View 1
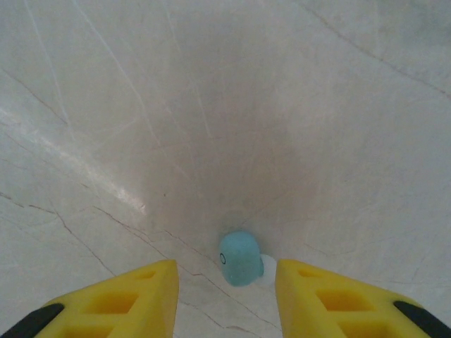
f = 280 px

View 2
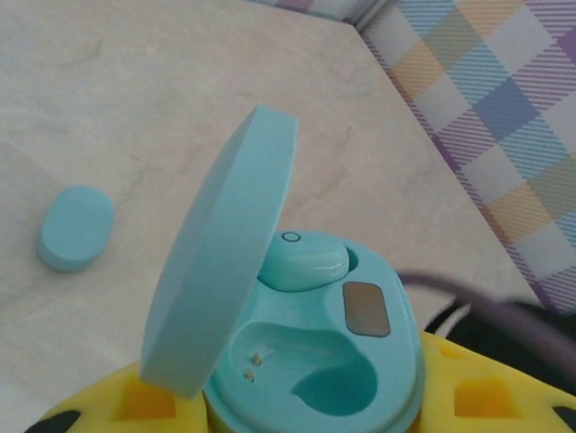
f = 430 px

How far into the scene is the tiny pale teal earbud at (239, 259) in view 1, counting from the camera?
about 10.2 centimetres
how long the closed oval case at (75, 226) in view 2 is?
about 6.1 centimetres
